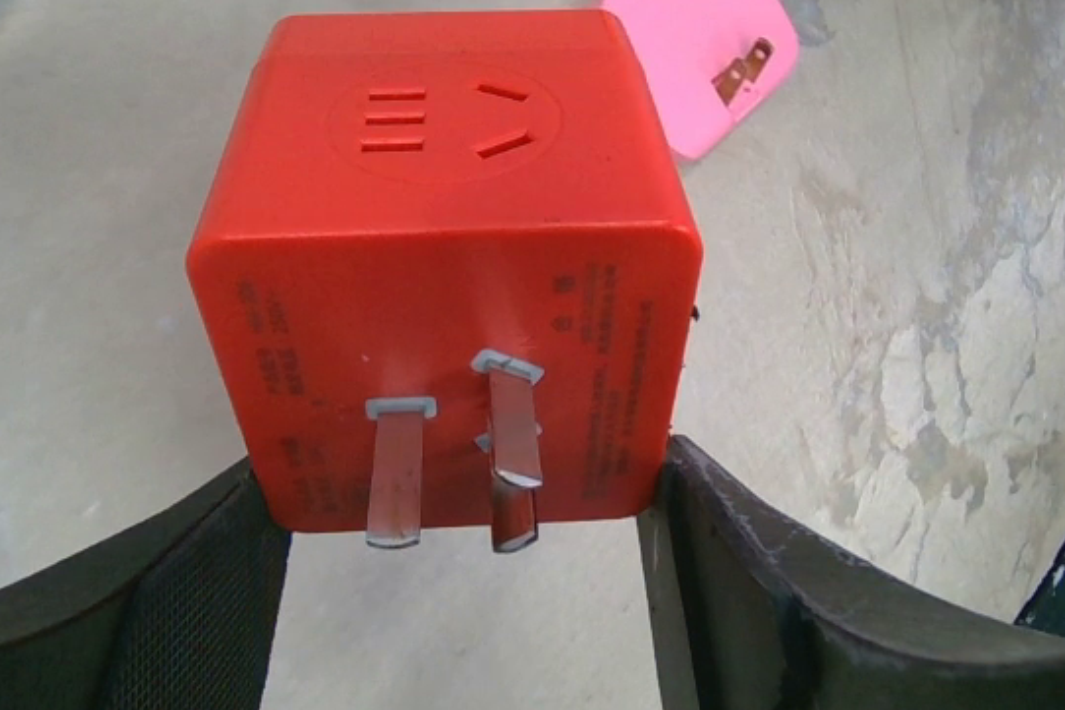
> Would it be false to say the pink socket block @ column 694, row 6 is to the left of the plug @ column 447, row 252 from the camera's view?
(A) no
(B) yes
B
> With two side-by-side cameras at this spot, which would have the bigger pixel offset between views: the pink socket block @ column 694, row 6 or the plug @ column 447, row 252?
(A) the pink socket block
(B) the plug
B
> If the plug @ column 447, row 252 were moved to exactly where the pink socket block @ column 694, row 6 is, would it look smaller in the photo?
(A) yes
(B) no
A
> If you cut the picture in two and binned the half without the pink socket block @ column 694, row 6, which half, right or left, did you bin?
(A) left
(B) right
A
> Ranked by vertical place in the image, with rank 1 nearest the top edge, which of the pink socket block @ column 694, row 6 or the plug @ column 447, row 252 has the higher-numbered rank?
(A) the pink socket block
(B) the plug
B
